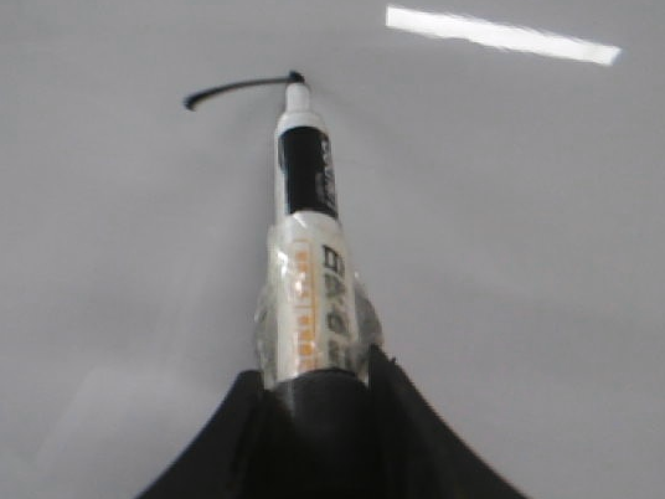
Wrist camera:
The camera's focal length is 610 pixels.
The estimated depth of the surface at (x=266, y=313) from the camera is 4.8 in.
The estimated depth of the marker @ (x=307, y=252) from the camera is 5.0 in.
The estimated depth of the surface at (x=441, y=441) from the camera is 3.3 in.
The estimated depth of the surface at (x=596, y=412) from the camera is 7.6 in.
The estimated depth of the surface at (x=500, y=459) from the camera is 7.9 in.
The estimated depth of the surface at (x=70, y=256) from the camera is 8.1 in.
